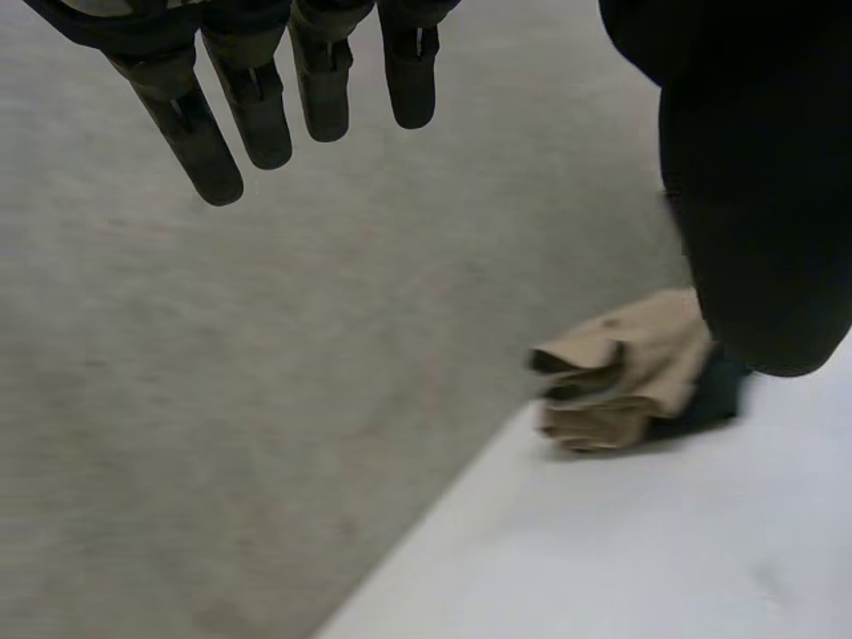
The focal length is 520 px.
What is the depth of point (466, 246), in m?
1.028
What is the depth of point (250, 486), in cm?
66.0
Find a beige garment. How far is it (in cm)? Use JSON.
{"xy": [634, 360], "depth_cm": 52.2}
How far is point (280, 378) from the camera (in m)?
0.726
